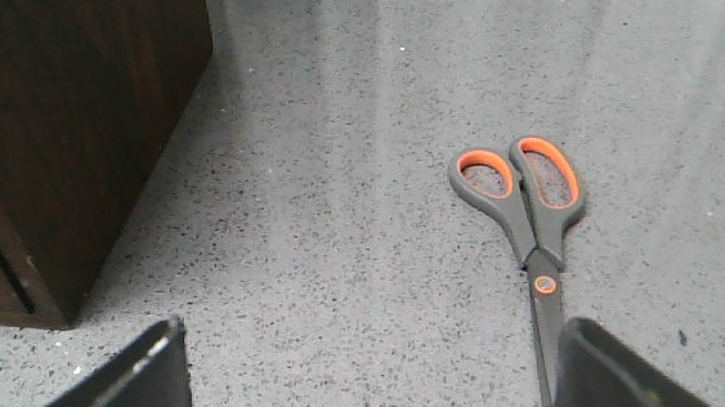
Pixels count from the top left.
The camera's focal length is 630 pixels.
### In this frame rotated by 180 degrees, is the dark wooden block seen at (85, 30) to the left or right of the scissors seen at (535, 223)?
Right.

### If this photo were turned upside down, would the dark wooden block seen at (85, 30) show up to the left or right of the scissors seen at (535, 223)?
Right.

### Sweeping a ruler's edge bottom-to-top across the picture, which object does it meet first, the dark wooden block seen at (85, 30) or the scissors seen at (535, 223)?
The scissors.

